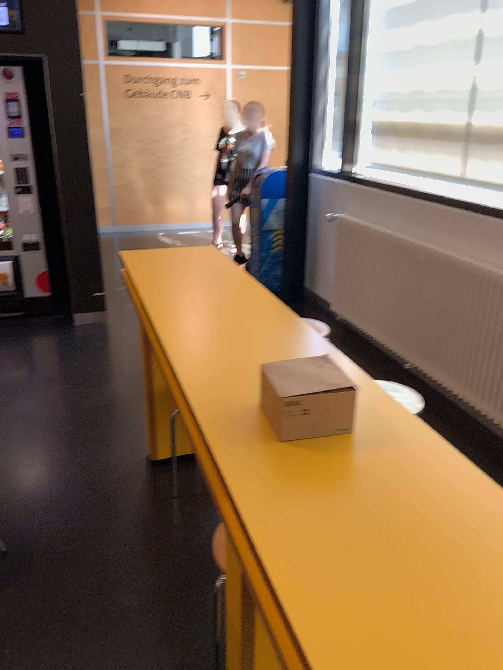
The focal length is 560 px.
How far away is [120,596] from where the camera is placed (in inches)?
74.9

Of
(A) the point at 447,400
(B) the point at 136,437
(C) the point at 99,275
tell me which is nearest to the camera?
(B) the point at 136,437

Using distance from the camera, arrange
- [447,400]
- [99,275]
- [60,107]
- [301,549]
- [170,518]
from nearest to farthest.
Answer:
1. [301,549]
2. [170,518]
3. [447,400]
4. [60,107]
5. [99,275]

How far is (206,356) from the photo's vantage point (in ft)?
5.29

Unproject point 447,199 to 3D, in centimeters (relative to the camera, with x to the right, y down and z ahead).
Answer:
(110, -71, 310)

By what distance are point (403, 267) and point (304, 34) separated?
201 cm

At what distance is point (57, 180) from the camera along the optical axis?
408 centimetres

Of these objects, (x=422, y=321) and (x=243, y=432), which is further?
(x=422, y=321)

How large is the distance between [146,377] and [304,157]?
260cm

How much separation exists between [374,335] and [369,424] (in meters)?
2.70

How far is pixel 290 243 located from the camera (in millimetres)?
4719

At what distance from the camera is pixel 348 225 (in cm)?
401

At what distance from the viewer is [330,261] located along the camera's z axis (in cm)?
446

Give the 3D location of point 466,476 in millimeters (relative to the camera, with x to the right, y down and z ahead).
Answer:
(422, 291, 1091)

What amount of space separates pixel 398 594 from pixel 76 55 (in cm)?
389

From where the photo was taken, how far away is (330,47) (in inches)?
171

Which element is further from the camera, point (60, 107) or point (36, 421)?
point (60, 107)

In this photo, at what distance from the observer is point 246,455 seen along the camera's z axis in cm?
115

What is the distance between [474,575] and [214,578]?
1.29 meters

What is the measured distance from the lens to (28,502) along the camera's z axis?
2355mm

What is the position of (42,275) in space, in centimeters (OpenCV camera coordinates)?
(-164, -42, 438)

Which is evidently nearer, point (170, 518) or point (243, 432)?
point (243, 432)

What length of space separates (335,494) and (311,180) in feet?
12.7
